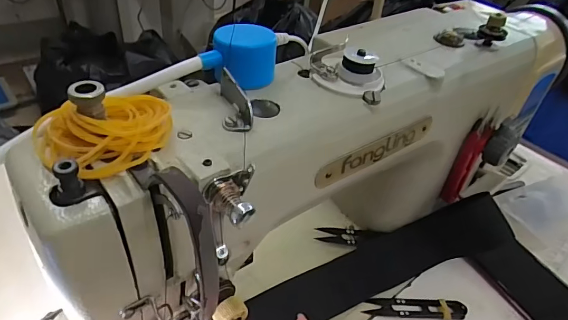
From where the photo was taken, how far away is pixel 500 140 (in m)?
0.40

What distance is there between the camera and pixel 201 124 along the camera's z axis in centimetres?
22.8

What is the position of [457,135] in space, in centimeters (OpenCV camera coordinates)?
(16.4, -2.3, 37.9)

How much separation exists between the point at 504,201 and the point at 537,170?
0.348 ft

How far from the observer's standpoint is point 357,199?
1.454 feet

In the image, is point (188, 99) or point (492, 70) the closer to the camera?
point (188, 99)

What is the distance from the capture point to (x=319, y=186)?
0.867 feet

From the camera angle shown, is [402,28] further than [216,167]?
Yes

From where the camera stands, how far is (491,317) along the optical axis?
1.325 ft

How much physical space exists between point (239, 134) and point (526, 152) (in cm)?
55.0

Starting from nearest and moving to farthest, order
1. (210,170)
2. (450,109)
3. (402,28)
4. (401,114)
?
1. (210,170)
2. (401,114)
3. (450,109)
4. (402,28)

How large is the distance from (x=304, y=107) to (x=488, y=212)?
26.4cm

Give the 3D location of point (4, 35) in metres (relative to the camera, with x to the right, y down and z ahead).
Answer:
(-1.148, -0.510, 1.649)

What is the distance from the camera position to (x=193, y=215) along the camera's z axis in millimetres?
156

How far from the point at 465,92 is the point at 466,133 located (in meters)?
0.06

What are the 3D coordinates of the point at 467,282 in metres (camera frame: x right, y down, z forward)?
(0.196, 0.131, 0.430)

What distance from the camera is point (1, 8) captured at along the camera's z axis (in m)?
1.72

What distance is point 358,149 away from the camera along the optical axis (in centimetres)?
27.3

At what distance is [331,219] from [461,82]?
0.710 feet

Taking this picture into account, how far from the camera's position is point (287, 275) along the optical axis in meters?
0.41

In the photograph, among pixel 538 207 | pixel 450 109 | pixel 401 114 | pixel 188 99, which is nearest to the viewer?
pixel 188 99

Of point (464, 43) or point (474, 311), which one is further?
point (474, 311)

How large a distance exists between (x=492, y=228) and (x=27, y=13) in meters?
2.07
